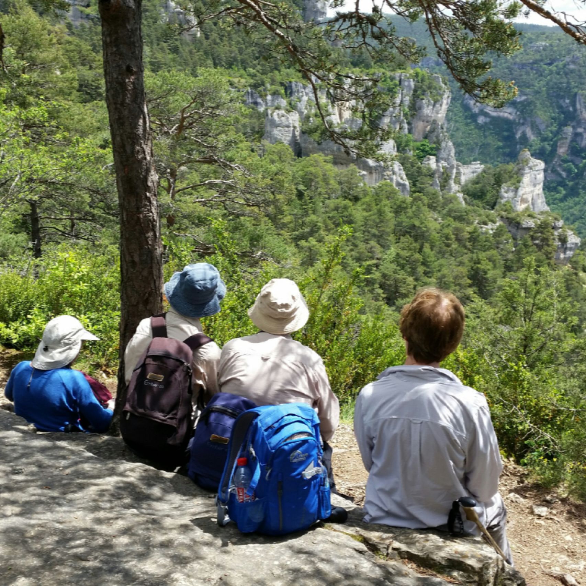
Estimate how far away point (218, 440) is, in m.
2.051
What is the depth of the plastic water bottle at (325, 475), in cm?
178.9
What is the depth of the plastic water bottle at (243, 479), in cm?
170.2
